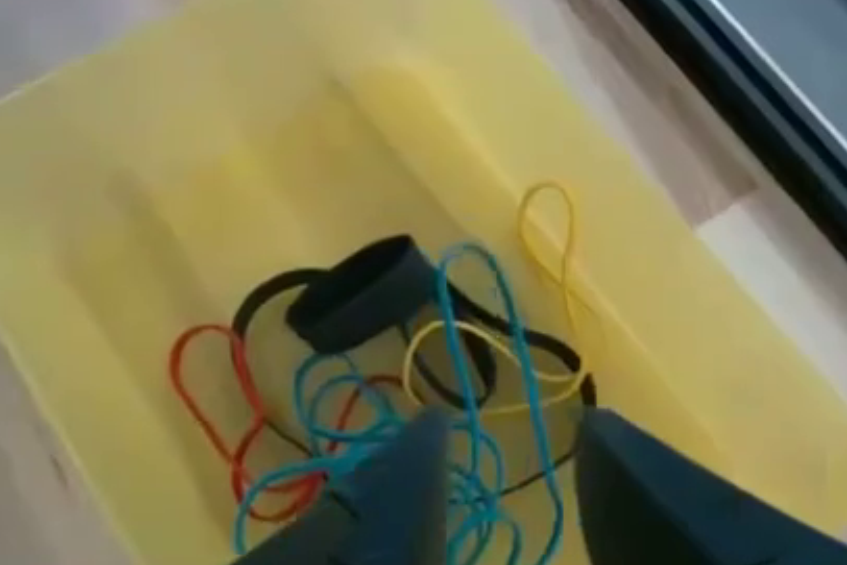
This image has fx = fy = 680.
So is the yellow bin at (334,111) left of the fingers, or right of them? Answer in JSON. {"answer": "left"}
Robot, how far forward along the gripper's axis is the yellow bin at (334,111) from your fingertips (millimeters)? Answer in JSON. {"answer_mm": 209}
